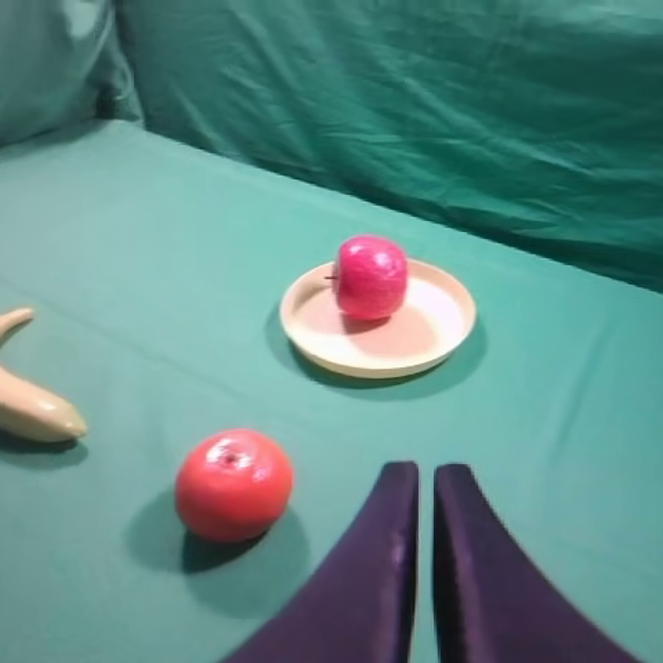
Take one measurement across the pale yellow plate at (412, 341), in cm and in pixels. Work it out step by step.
Real size ≈ 18.3 cm
Opposite edges: (282, 323), (474, 316)
Apparent size = √((474 - 282)² + (323 - 316)²) = 192 px
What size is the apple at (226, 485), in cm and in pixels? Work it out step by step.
Real size ≈ 7.4 cm
Opposite edges: (176, 485), (292, 485)
Apparent size = 292 - 176 = 116 px
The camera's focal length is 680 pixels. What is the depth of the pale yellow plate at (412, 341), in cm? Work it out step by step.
Distance = focal length · real size / apparent size = 680 · 18.3 / 192 = 64.8 cm
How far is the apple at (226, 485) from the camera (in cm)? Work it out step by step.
Distance = focal length · real size / apparent size = 680 · 7.4 / 116 = 43.4 cm
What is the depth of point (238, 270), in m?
0.73
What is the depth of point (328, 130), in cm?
88.5
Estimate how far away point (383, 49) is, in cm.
79.1
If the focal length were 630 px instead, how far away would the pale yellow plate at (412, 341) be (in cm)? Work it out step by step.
Distance = focal length · real size / apparent size = 630 · 18.3 / 192 = 60.0 cm
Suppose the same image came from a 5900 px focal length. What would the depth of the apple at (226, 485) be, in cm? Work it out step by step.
Distance = focal length · real size / apparent size = 5900 · 7.4 / 116 = 376.4 cm
